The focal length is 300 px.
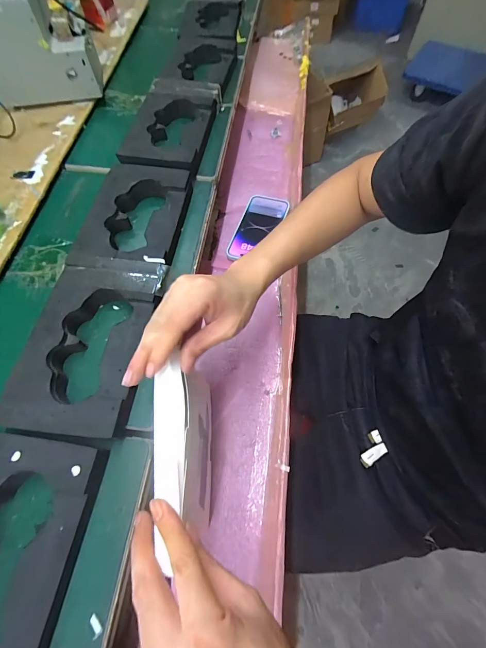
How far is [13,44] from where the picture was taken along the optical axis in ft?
1.56

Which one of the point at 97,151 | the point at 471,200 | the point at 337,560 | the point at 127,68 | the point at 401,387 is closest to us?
the point at 471,200

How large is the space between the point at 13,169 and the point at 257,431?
56.8 cm

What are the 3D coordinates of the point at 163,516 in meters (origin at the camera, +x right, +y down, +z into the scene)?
(-0.058, 0.141, 0.221)

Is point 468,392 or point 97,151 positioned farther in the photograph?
point 97,151

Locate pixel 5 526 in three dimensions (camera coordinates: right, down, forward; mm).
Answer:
(-227, 193, 290)

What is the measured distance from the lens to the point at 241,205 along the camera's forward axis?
1.981 feet

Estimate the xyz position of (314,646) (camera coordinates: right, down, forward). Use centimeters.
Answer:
(18.9, 84.4, 79.1)

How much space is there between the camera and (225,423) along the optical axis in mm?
422

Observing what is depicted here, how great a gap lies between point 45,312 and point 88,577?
0.28m

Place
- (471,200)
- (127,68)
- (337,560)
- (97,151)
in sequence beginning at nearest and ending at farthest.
(471,200) → (337,560) → (97,151) → (127,68)

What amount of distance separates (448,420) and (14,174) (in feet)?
2.25

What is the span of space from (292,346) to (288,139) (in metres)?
0.53

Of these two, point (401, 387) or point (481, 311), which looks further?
point (401, 387)

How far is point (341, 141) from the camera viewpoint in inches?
65.53

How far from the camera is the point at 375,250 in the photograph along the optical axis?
1.32 meters

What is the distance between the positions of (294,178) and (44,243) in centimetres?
48.3

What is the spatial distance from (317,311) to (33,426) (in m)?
1.06

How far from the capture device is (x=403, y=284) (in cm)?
129.1

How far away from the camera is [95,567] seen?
0.28m

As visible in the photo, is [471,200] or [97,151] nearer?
[471,200]

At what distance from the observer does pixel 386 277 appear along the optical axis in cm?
130.4

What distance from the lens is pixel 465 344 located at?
0.835 feet
